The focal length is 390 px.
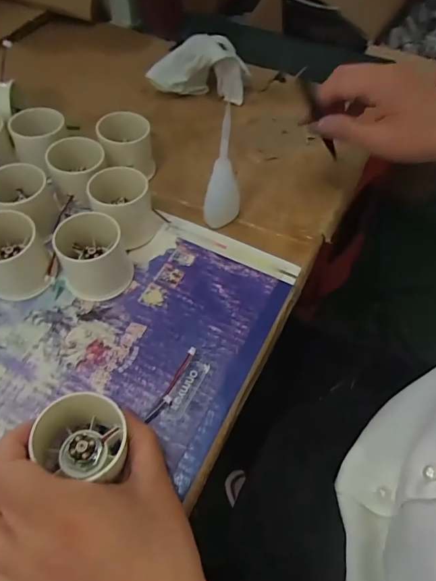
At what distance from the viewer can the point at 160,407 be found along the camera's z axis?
0.275 m

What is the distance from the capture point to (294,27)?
101.5 centimetres

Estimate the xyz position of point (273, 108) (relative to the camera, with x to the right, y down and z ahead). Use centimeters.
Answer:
(6.7, -22.3, 48.4)

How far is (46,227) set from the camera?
13.52 inches

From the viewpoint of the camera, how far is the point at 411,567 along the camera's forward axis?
8.21 inches

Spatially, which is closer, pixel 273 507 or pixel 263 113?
pixel 273 507

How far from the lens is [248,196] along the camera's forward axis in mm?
395

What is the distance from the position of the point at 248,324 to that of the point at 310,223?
127 mm

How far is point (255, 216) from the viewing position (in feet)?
1.249

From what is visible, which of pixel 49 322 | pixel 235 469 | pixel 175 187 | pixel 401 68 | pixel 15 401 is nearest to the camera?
pixel 15 401

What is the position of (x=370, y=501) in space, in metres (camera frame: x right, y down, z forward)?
(0.105, 0.145, 0.275)

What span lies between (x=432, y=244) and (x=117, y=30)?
2.719ft

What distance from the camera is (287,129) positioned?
463 mm

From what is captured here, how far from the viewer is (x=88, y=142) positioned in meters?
0.361

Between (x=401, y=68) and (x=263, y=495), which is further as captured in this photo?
(x=401, y=68)

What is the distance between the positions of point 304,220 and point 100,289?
0.655 ft

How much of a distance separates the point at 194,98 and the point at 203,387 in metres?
0.373

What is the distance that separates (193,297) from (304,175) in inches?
7.74

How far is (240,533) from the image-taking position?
0.311m

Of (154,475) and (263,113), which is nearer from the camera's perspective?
(154,475)

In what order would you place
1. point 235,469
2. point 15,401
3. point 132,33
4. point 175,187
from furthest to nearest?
1. point 132,33
2. point 175,187
3. point 235,469
4. point 15,401

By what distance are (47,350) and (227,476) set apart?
0.604 feet

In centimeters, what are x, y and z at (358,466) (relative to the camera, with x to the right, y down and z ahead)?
(10.1, 12.7, 28.7)
